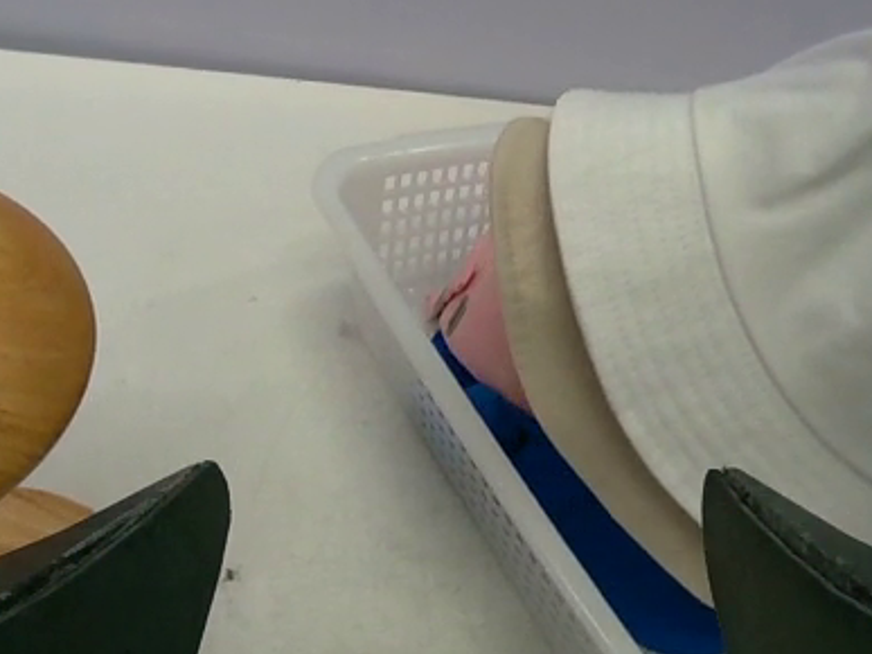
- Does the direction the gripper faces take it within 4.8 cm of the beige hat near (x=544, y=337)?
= No.
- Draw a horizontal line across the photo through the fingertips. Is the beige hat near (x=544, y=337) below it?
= No.
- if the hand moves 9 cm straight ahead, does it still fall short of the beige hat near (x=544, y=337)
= Yes.
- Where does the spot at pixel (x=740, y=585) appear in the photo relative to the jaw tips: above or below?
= Below.
